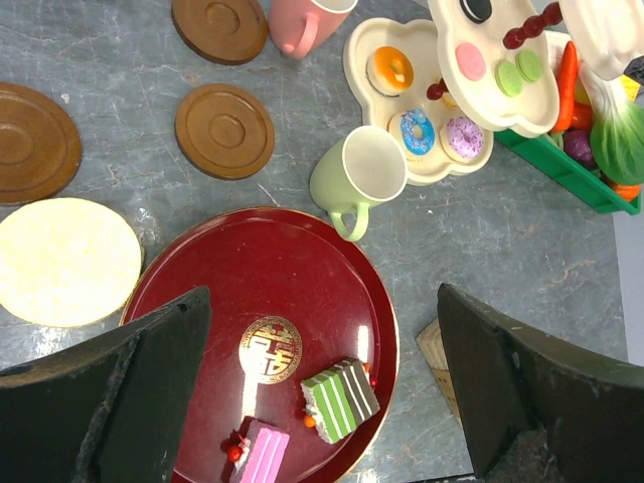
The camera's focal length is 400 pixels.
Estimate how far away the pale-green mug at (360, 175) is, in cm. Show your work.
True size ≈ 11.2 cm
Edges: (328, 212), (394, 137)
Size in pixels = √((394 − 328)² + (212 − 137)²) = 100 px
Depth = focal length × true size / size in pixels = 400 × 11.2 / 100 = 44.8 cm
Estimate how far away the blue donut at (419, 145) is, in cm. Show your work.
True size ≈ 6.0 cm
Edges: (410, 111), (425, 153)
Size in pixels = √((425 − 410)² + (153 − 111)²) = 45 px
Depth = focal length × true size / size in pixels = 400 × 6.0 / 45 = 53.3 cm
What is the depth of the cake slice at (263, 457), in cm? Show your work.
True size ≈ 3.9 cm
Edges: (241, 450), (280, 463)
Size in pixels = √((280 − 241)² + (463 − 450)²) = 41 px
Depth = focal length × true size / size in pixels = 400 × 3.9 / 41 = 38.0 cm
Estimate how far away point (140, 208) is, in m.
0.386
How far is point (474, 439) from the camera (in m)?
0.112
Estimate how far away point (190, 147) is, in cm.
41.0
